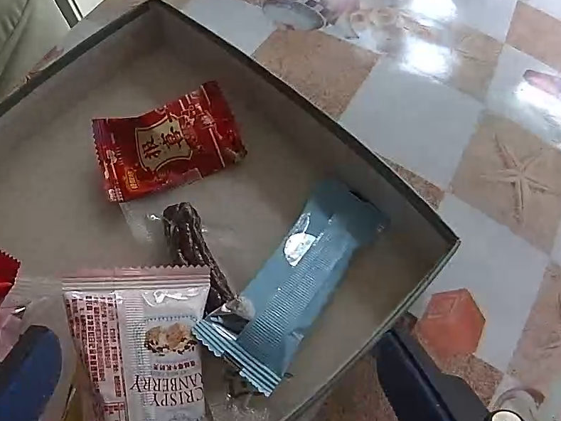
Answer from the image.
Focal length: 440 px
Please say whether the light blue packet at pixel (299, 279) appears left or right of the pink cranberry packet at pixel (141, 364) in the photo.
A) left B) right
Answer: B) right
Give the horizontal direction the red square packet at pixel (171, 144) has to move in to be centred in the image.
A) right B) left
Answer: A) right
To get the pink cranberry packet at pixel (141, 364) over to the shallow grey box at pixel (305, 125), would it have to go right or left in the image?
A) right B) left
Answer: A) right
Picture-wise, is the pink cranberry packet at pixel (141, 364) up or down from the red square packet at pixel (171, 144)?
A) down B) up
Answer: A) down
In the image, is the shallow grey box at pixel (305, 125) down or up with respect to the light blue packet at pixel (299, 279)?
A) down B) up
Answer: B) up
